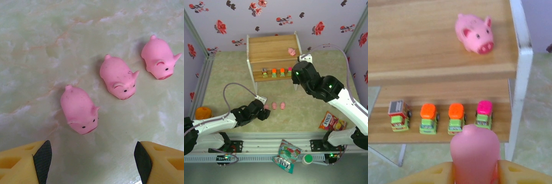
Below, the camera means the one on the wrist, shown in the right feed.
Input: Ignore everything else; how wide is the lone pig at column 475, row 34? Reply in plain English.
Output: Probably around 3.9 centimeters.
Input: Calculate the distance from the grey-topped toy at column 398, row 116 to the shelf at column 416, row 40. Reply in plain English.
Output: Estimated: 16.7 centimeters.
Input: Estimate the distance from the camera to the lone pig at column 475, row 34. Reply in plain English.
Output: It's roughly 16.8 centimeters from the lens.
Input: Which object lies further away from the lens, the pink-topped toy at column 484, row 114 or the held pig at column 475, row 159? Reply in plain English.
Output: The pink-topped toy, by depth.
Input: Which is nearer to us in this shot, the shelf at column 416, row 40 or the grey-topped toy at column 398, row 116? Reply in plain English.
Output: The shelf sits closer.
